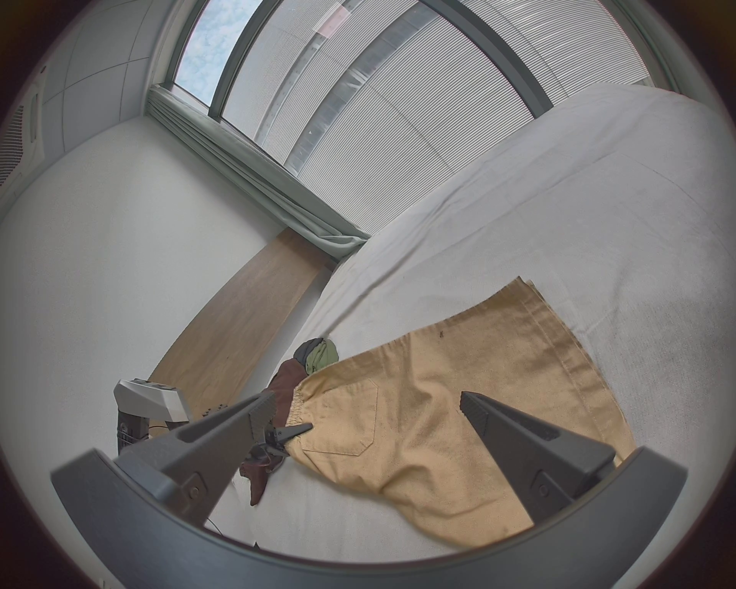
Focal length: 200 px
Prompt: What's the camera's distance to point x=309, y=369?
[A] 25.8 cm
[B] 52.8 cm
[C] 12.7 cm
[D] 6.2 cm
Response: [B] 52.8 cm

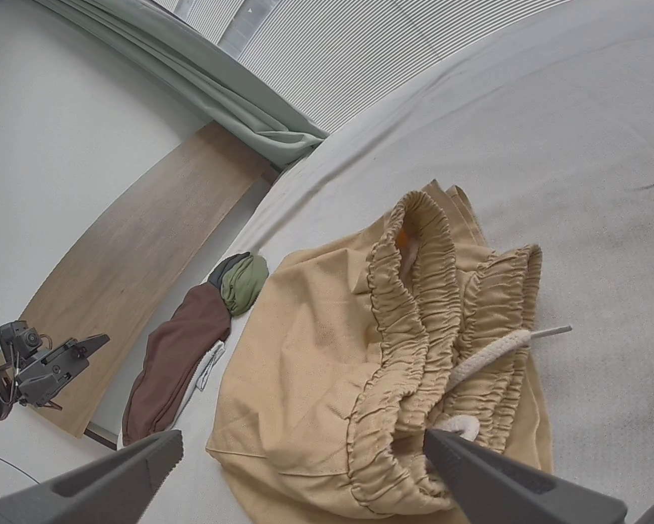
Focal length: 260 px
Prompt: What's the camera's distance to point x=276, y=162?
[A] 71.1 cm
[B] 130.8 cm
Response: [B] 130.8 cm

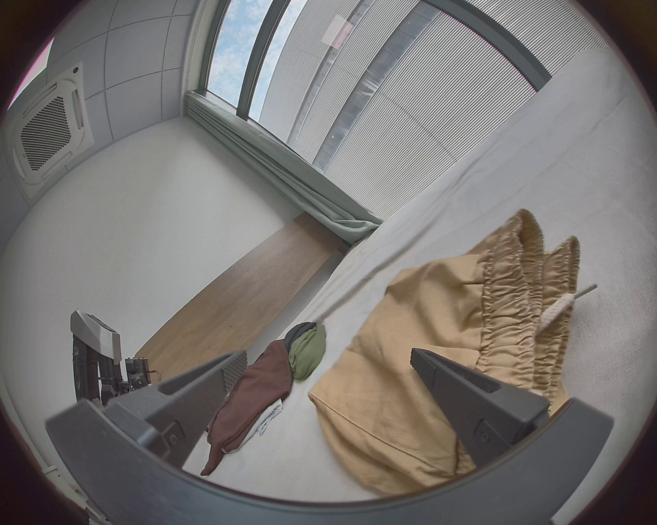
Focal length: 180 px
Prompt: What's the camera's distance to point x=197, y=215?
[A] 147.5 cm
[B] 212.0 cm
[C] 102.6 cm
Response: [C] 102.6 cm

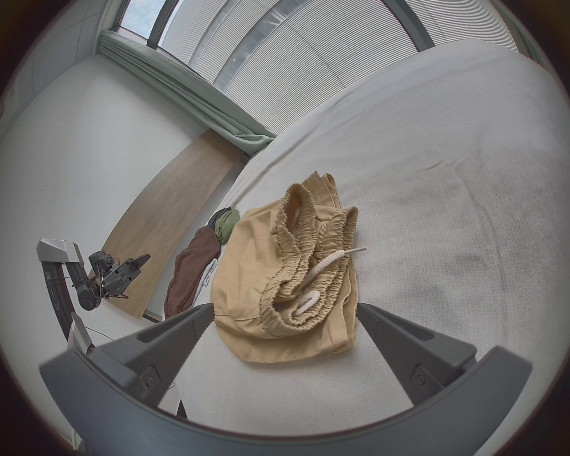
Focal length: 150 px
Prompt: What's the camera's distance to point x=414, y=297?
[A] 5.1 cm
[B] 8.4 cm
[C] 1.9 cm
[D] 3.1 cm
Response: [B] 8.4 cm

